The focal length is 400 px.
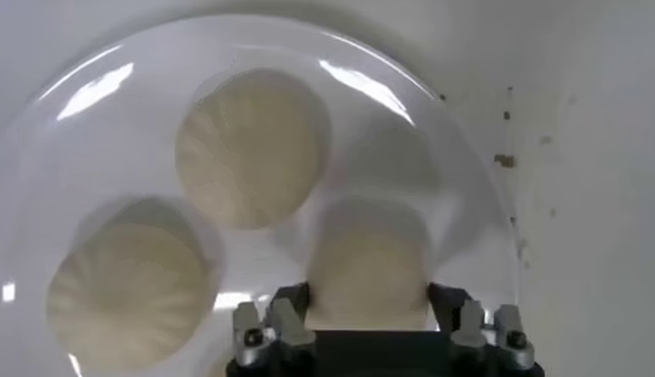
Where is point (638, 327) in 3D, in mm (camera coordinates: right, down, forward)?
(216, 97, 258)

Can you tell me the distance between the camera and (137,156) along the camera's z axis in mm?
248

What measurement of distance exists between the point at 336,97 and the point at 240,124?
0.206ft

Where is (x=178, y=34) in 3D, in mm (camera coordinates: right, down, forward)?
(-84, -87, 233)

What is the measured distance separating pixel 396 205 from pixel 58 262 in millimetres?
215

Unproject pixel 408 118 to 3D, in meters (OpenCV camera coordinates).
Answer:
(0.053, -0.046, 0.258)

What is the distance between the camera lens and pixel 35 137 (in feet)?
0.785

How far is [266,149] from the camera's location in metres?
0.243

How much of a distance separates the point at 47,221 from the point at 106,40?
11.4 centimetres

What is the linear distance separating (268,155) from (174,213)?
7.4 cm

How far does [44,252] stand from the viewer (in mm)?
245

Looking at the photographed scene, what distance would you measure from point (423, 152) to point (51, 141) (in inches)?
8.81

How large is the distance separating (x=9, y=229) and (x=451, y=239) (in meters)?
0.266

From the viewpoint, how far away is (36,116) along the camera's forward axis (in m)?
0.238

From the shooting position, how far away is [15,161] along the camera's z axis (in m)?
0.240

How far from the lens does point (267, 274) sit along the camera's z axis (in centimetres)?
25.8

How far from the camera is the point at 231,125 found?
255 mm

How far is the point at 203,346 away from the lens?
25.9cm
